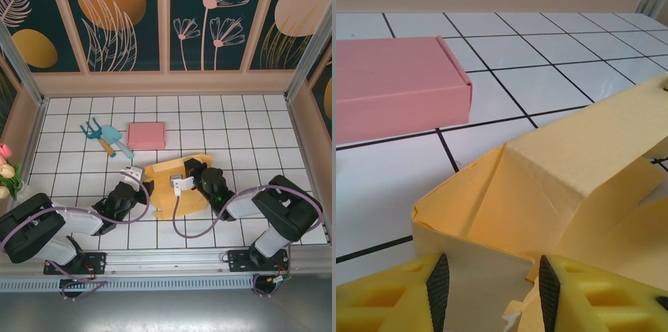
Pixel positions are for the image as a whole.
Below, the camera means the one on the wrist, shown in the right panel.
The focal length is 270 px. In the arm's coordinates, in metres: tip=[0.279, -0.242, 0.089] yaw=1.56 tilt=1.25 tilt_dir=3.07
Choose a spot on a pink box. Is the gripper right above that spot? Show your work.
Pink box: at (368, 83)
Going straight down, the gripper lands at: (494, 267)
Gap right in the picture ≈ -0.100 m
Gap up in the picture ≈ 0.168 m
Picture right, in the arm's axes = (cos(yaw), sin(yaw)) = (cos(1.56), sin(1.56)) = (0.011, 1.000)
Picture up, in the arm's axes = (-sin(yaw), cos(yaw)) = (-1.000, 0.011)
Move = gap right × picture right + gap up × picture up = -0.100 × (0.011, 1.000) + 0.168 × (-1.000, 0.011) = (-0.169, -0.098) m
New position = tip + move = (0.279, -0.242) + (-0.169, -0.098) = (0.110, -0.340) m
Length of the move = √((-0.169)² + (-0.098)²) = 0.195 m
Lined up (within 0.02 m)? 0.195 ≥ 0.02, so no
